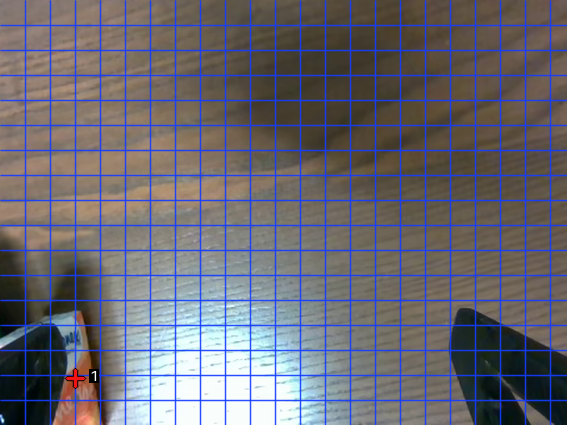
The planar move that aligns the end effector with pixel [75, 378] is 90 millimeters to the left and 92 millimeters down.
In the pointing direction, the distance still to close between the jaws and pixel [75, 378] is 72 millimeters.
